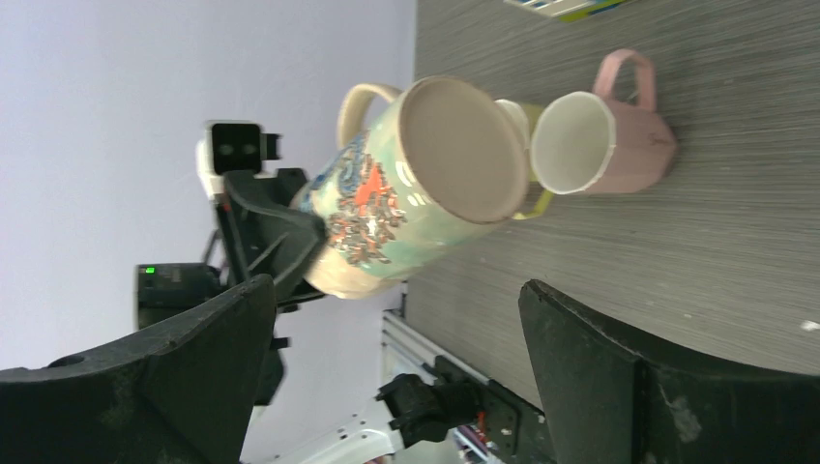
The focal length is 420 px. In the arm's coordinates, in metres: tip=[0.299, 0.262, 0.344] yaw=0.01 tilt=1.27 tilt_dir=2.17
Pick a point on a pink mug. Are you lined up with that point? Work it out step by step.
Pink mug: at (596, 130)
Where the gripper would land if it went straight down: (785, 268)
Offset right in the picture ≈ -0.105 m
Offset up in the picture ≈ 0.122 m
Picture right, in the arm's axes = (cos(yaw), sin(yaw)) = (cos(0.01), sin(0.01)) = (1.000, 0.010)
Picture up, in the arm's axes = (-sin(yaw), cos(yaw)) = (-0.010, 1.000)
Move = offset right × picture right + offset up × picture up = -0.105 × (1.000, 0.010) + 0.122 × (-0.010, 1.000) = (-0.106, 0.121) m
Goal = tip + move = (0.299, 0.262) + (-0.106, 0.121) = (0.193, 0.383) m
Length of the move = √((-0.106)² + 0.121²) = 0.161 m
Lined up (within 0.02 m)? 0.161 ≥ 0.02, so no
